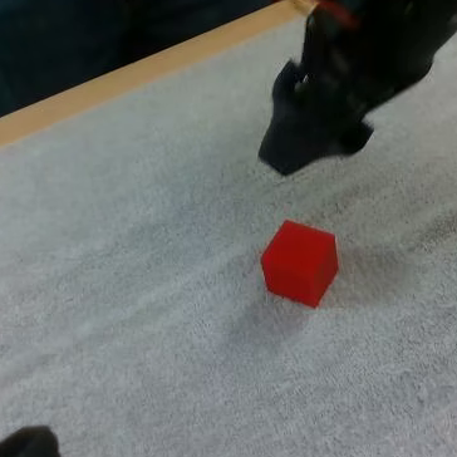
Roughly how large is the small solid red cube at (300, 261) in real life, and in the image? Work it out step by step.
True size ≈ 4.9 cm
Edge pixels: (287, 296), (313, 228)
Apparent size = √((313 − 287)² + (296 − 228)²) = 73 px
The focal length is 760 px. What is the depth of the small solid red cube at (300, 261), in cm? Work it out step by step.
Depth = focal length × true size / apparent size = 760 × 4.9 / 73 = 51.0 cm
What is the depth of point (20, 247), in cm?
57.6
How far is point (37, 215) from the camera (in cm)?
59.5
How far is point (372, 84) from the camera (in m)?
0.36
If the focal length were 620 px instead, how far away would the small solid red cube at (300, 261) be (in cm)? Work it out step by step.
Depth = focal length × true size / apparent size = 620 × 4.9 / 73 = 41.6 cm
